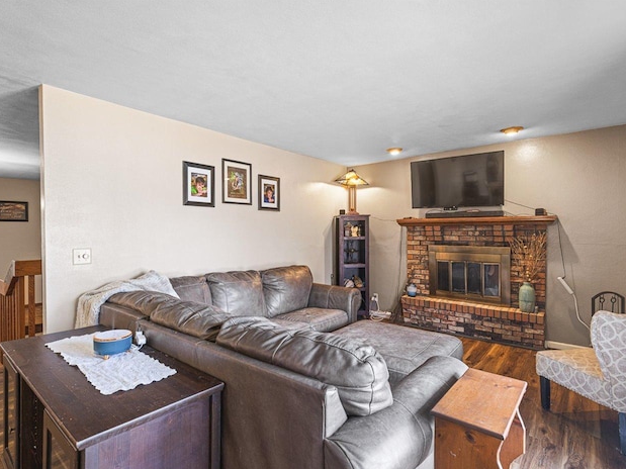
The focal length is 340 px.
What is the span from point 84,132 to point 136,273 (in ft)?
3.73

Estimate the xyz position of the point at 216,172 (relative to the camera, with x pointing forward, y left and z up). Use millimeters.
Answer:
(3416, 978, 631)

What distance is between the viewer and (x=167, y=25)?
163cm

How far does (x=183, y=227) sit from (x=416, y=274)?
3031 millimetres

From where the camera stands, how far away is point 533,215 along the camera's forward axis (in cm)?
375

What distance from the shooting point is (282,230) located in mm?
4181

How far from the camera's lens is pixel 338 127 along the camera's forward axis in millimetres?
3284

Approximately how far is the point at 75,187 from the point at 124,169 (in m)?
0.40

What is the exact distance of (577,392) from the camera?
7.07ft

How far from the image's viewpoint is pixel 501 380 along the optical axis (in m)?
1.40

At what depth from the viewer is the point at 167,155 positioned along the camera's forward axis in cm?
300

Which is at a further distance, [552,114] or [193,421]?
[552,114]

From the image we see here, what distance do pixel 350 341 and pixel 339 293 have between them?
8.17ft

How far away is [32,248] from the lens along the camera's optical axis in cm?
599

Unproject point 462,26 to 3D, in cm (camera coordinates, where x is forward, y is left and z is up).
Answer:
(167, -74, 102)

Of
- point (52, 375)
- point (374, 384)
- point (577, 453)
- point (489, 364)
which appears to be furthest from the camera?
point (489, 364)

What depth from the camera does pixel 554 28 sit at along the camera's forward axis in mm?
1682

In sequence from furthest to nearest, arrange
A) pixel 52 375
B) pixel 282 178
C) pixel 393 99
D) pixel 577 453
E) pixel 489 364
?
pixel 282 178 > pixel 489 364 > pixel 393 99 > pixel 577 453 > pixel 52 375

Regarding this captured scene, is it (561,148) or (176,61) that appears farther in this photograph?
(561,148)

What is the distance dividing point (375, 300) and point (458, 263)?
127 cm

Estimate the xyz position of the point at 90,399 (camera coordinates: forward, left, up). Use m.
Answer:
(1.18, 0.78, -0.58)

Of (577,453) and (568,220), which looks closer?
(577,453)

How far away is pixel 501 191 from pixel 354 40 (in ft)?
9.80
